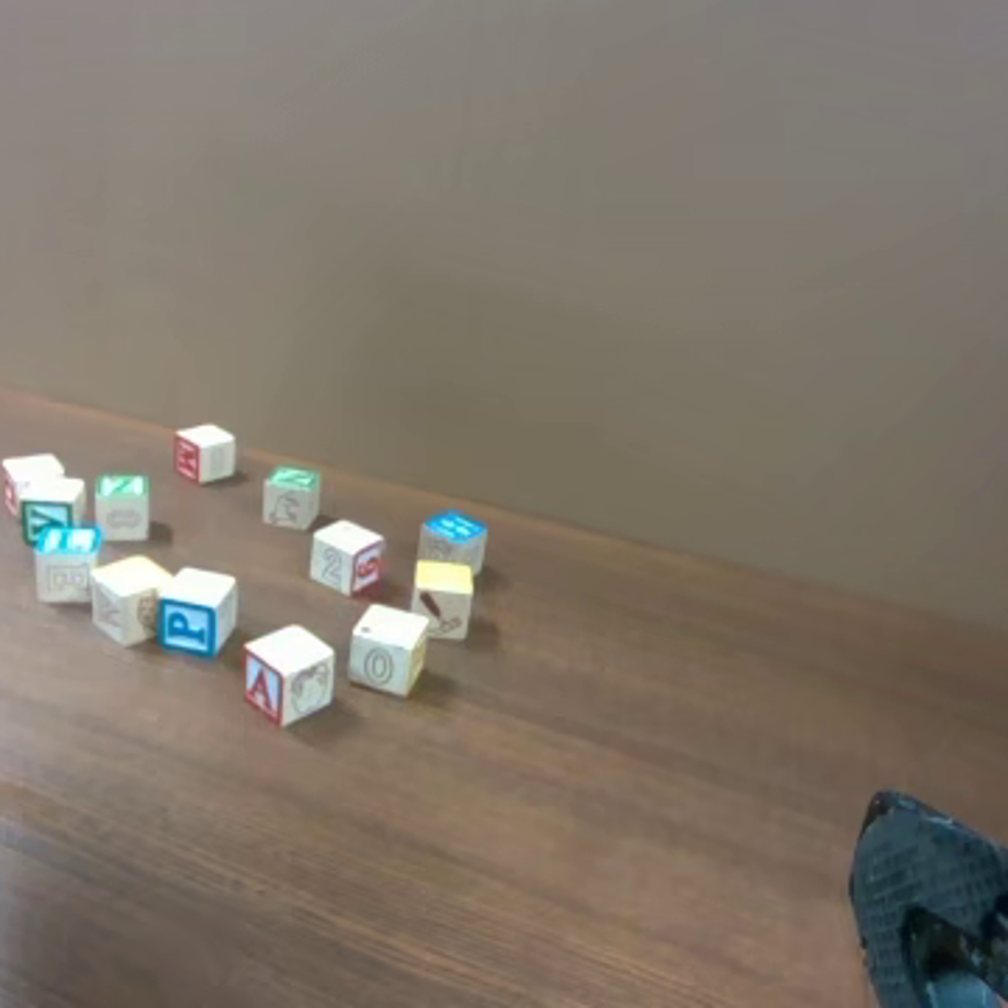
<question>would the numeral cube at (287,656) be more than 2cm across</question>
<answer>yes</answer>
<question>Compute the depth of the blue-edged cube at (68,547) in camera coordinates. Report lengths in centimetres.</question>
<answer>46.7cm</answer>
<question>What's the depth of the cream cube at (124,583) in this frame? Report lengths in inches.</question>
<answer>17.4in</answer>
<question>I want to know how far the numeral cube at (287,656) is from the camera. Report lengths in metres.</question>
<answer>0.401m</answer>
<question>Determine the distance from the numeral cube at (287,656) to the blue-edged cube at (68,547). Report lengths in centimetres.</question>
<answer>14.6cm</answer>
